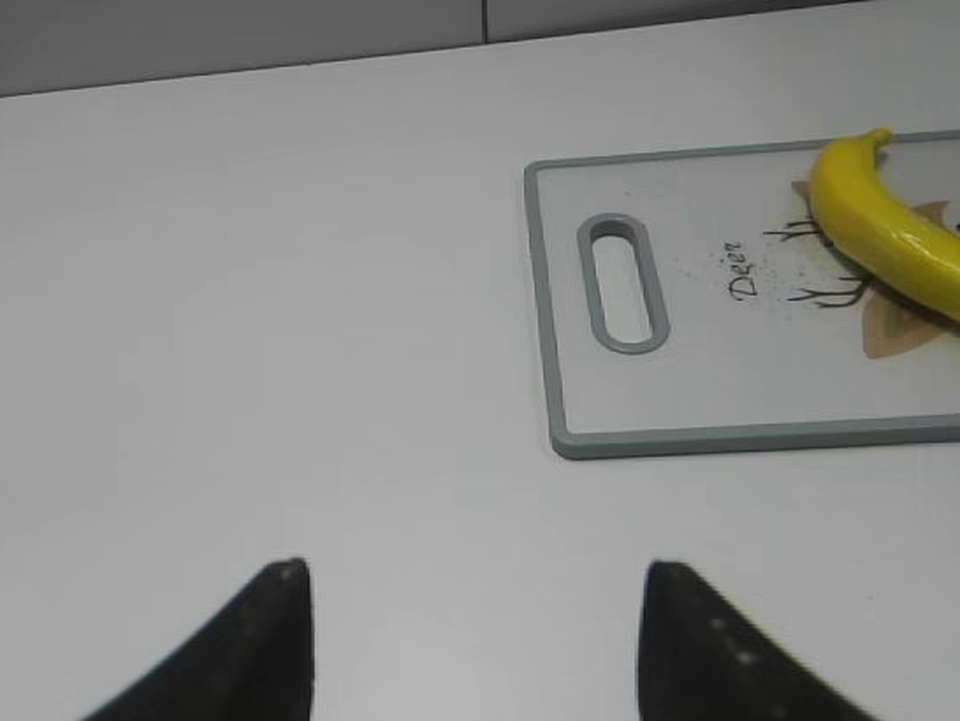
How much approach distance remains between the fingertips and the banana?
Answer: ~33.8 cm.
left/right distance from the fingertips to the banana
Answer: Right 21.7 cm.
